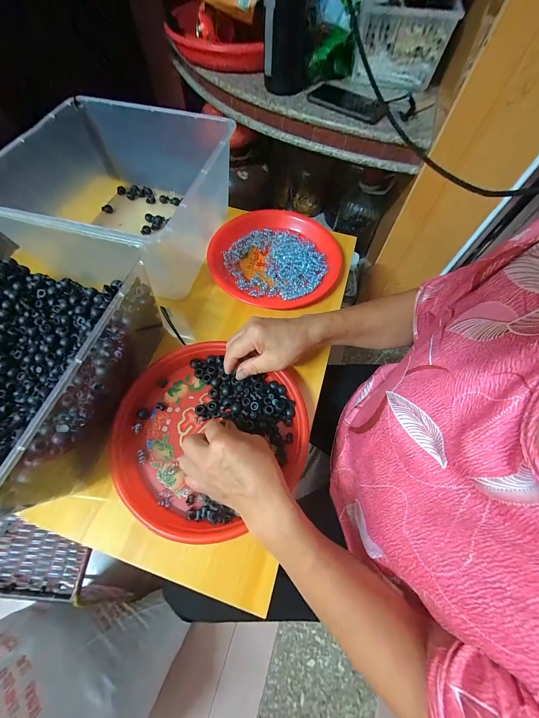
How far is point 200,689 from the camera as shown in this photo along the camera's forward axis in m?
0.616

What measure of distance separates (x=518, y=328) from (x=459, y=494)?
0.125 m

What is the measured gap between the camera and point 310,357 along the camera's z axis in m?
0.394

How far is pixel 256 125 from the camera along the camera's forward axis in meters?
0.633

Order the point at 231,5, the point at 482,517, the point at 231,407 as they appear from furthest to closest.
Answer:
the point at 231,5
the point at 231,407
the point at 482,517

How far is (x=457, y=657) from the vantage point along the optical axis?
18.9cm

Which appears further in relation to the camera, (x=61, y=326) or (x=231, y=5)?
(x=231, y=5)

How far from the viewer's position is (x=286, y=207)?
4.216ft

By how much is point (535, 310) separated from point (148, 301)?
14.93 inches

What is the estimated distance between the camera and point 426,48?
0.590 metres

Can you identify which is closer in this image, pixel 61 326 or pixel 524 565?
pixel 524 565

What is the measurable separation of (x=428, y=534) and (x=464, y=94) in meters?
0.636

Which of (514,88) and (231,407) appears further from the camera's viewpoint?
(514,88)

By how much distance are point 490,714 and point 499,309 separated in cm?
26.0

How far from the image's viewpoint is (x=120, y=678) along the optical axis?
457mm

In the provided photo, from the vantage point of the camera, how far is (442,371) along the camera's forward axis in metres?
0.215

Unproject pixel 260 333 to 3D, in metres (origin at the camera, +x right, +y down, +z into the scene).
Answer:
(-0.010, -0.029, 0.300)

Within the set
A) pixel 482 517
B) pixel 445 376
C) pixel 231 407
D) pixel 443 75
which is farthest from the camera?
pixel 443 75

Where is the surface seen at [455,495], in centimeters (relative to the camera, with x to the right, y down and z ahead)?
(13.5, 9.9, 19.1)

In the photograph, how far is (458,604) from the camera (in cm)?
16.8

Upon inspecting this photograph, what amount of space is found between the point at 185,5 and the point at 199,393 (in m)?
0.835

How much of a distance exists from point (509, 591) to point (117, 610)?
689 millimetres

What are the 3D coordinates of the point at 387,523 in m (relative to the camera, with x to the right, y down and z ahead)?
(0.097, 0.135, 0.216)
